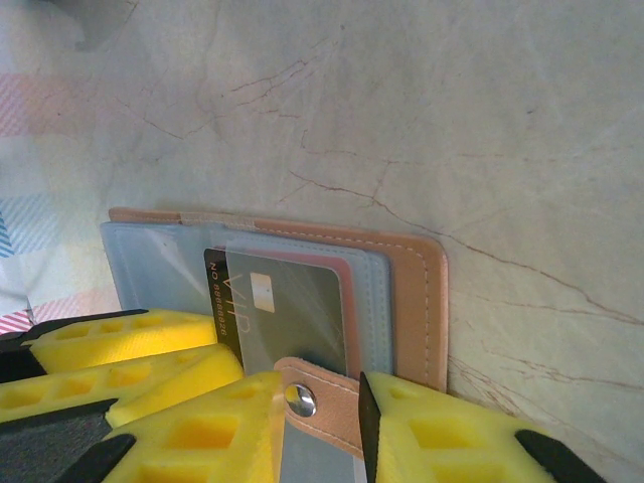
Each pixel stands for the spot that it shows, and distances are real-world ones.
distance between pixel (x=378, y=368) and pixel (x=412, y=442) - 28 millimetres
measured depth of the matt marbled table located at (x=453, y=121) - 71 millimetres
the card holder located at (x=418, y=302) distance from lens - 82 millimetres
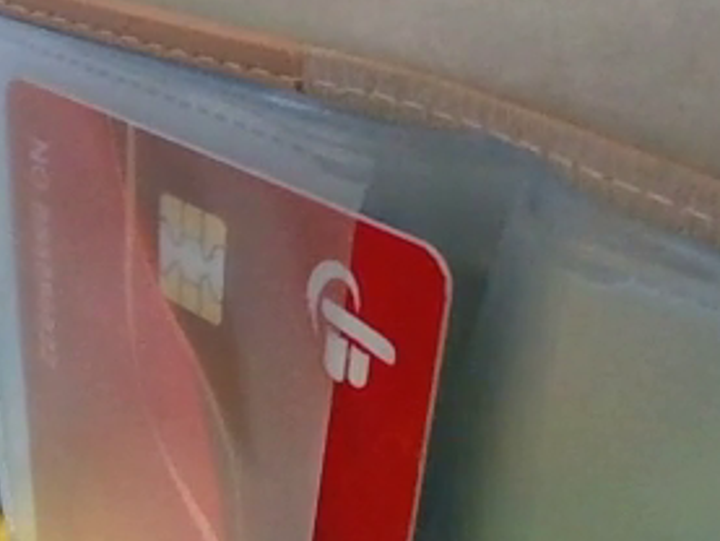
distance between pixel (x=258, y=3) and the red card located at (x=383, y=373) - 39 millimetres
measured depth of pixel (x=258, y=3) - 98 millimetres
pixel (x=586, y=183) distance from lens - 83 millimetres
